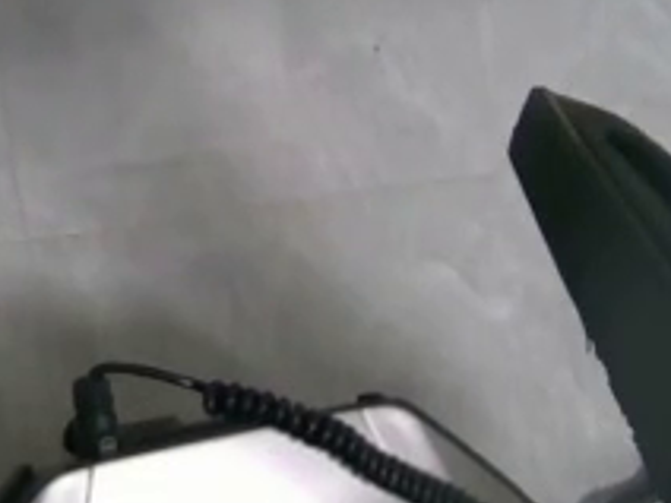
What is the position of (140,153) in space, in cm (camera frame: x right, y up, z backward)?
(-16.8, 8.5, -88.6)

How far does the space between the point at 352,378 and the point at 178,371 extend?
0.529 feet

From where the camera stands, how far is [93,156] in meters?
0.864

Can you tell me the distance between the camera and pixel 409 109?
1025mm

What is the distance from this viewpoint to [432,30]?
41.60 inches

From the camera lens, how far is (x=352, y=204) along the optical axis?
976 mm

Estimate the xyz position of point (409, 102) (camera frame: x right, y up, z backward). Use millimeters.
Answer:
(66, 143, -1027)

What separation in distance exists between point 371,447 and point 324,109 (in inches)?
16.05

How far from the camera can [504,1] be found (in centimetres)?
110.6

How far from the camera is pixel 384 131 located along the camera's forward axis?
3.303ft

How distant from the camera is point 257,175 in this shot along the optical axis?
93.5 cm

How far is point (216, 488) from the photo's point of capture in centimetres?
62.6

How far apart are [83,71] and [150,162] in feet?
0.327

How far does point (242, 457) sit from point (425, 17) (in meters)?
0.571

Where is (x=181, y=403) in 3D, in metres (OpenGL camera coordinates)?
(-0.126, -0.125, -0.852)

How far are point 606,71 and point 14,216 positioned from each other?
64.3cm

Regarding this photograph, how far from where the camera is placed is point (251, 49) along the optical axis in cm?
95.6
